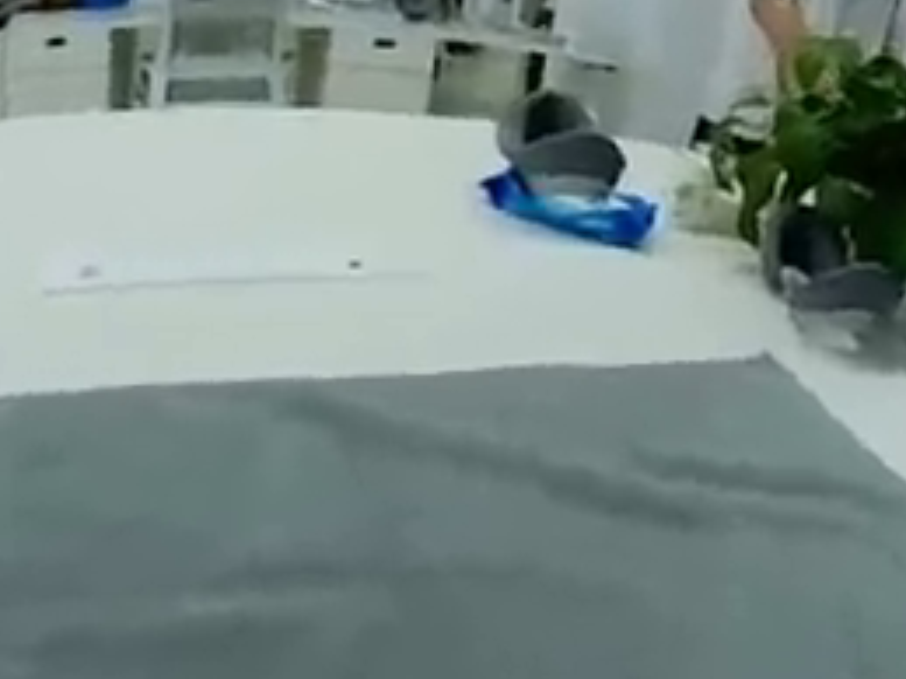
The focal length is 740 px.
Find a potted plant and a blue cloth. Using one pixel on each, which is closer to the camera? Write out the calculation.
Potted plant: at (876, 173), depth ≈ 60.2 cm
Blue cloth: at (617, 222), depth ≈ 69.3 cm
Comparison: 60.2 < 69.3
Closer to the camera: potted plant
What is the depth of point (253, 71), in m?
2.391
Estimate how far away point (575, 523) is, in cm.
34.5
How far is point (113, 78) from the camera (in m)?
2.215
